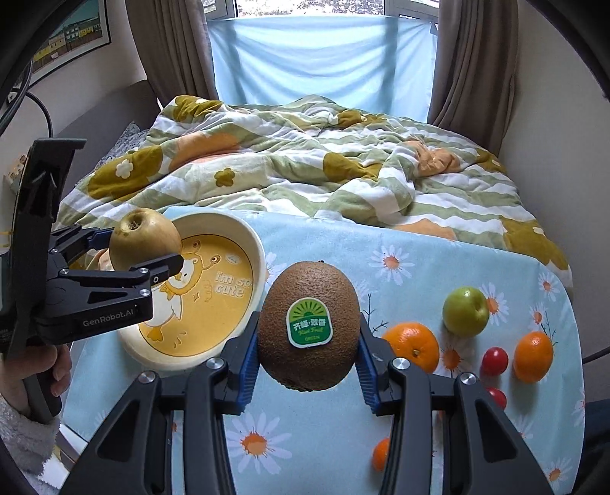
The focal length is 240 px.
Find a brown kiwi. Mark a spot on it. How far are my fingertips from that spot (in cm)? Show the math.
Where the fingertips would meet: at (307, 325), depth ≈ 12.9 cm
Brown kiwi: at (310, 368), depth ≈ 8.5 cm
Ahead = object depth - fingertip depth = 8.5 - 12.9 = -4.4 cm
Right of the fingertips ≈ 0.1 cm
Down from the fingertips ≈ 0.6 cm
Total distance = √(ahead² + right² + down²) = √((-4.4)² + 0.1² + 0.6²) = 4.4 cm
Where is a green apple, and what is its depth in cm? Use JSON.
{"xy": [464, 308], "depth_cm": 17.7}
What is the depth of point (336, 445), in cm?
15.6
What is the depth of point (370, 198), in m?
0.485
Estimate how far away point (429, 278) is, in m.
0.248
